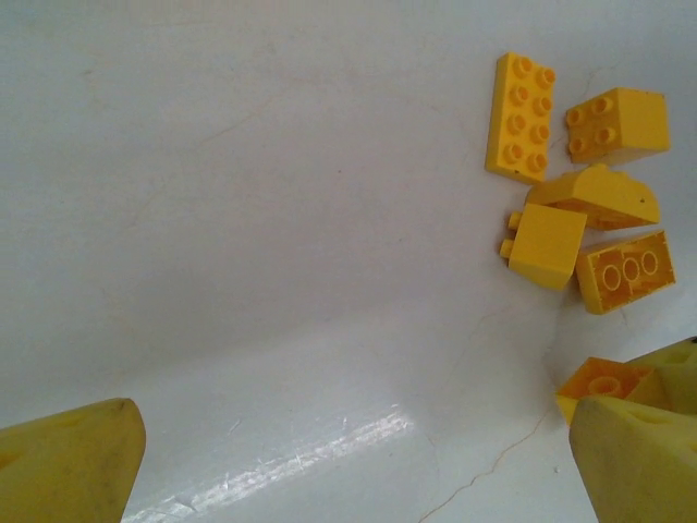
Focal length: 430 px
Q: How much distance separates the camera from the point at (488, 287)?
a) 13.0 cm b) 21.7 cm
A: b) 21.7 cm
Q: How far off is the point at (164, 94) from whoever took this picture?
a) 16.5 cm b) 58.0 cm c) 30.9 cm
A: a) 16.5 cm
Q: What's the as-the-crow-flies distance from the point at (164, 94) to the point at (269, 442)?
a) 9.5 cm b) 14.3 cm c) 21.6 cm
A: b) 14.3 cm
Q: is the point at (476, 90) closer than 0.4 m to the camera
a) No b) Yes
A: b) Yes
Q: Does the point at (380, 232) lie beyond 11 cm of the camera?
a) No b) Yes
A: b) Yes
